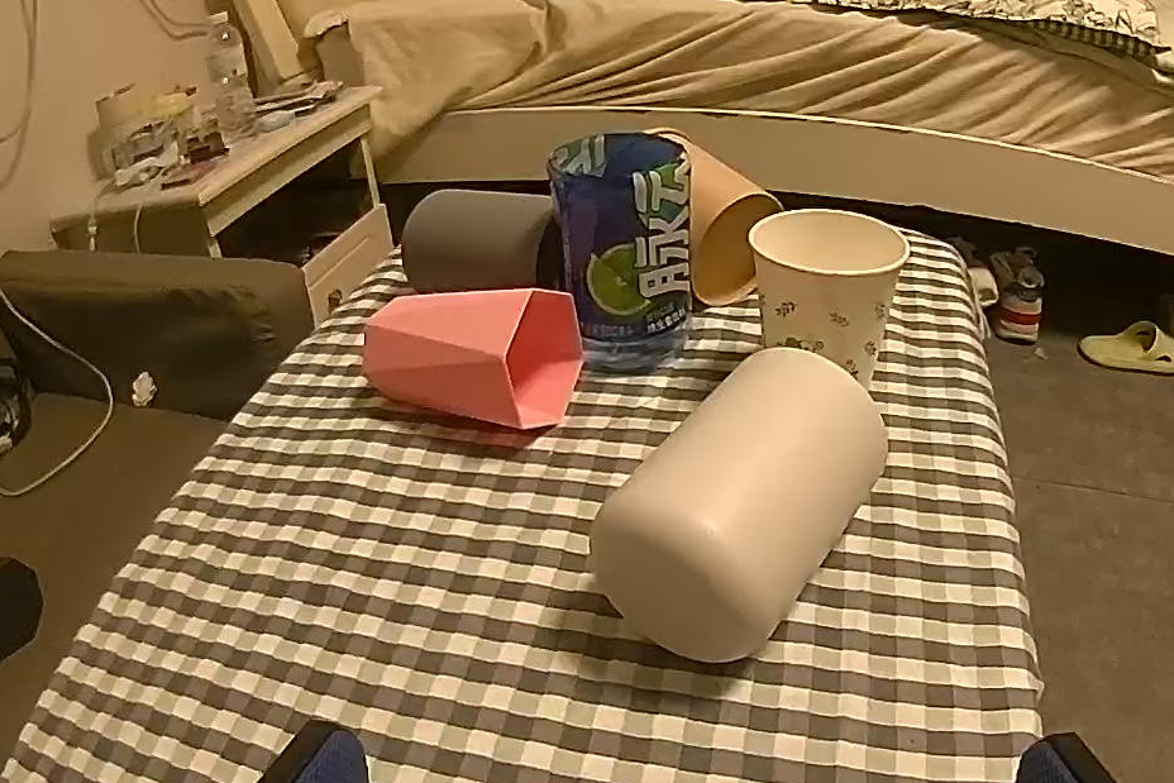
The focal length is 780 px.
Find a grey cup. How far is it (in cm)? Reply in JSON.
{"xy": [478, 242], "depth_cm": 39.8}
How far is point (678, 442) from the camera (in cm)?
26.4
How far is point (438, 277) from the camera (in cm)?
41.9
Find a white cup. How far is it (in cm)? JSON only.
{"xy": [741, 505], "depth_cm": 24.0}
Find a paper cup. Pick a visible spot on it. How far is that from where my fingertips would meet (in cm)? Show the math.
Where the fingertips would meet: pixel (701, 720), depth ≈ 12.9 cm
Paper cup: pixel (826, 290), depth ≈ 31.9 cm
Ahead = object depth − fingertip depth = 31.9 − 12.9 = 19.0 cm
Right of the fingertips ≈ 5.5 cm
Down from the fingertips ≈ -12.8 cm
Total distance = √(ahead² + right² + down²) = √(19.0² + 5.5² + (-12.8)²) = 23.6 cm
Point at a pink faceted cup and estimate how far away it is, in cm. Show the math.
Location: (476, 372)
Opposite edges: (473, 291), (473, 419)
Size in pixels = 419 − 291 = 128 px
Physical size ≈ 5.8 cm
Depth = focal length × physical size ÷ size in pixels = 780 × 5.8 ÷ 128 = 35.3 cm
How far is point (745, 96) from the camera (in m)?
1.160
